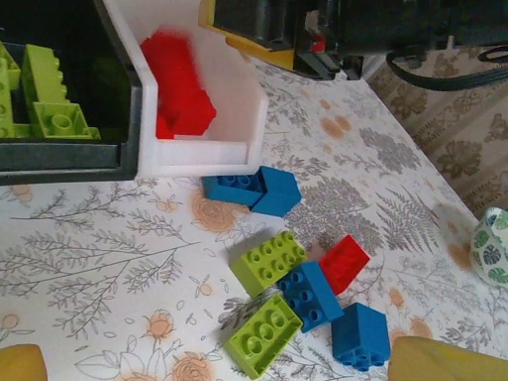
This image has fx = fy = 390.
<question>Would pushing the blue brick seen at (281, 195) to the right, as seen from the camera, move it toward the blue lego seen at (360, 344)? Answer in JSON.</question>
<answer>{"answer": "yes"}</answer>
<question>A curtain is raised over the photo from its bottom edge. Which of the blue brick seen at (281, 195) or the green brick seen at (263, 336) gets covered first? Answer in JSON.</question>
<answer>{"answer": "the green brick"}</answer>
<question>Would turning the camera to the left make the blue lego seen at (360, 344) drift toward the edge of the frame? Answer in JSON.</question>
<answer>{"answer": "yes"}</answer>
